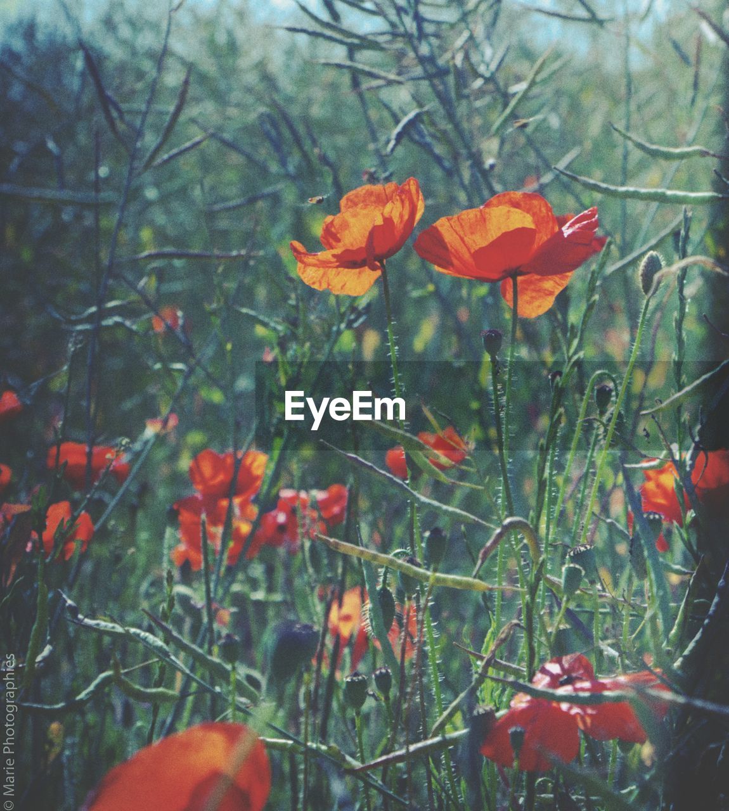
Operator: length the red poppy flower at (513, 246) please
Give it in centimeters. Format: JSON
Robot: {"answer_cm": 7.4}
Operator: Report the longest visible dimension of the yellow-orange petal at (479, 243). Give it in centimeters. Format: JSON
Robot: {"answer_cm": 4.8}
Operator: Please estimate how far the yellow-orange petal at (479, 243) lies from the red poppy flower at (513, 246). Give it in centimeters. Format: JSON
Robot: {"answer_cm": 1.5}
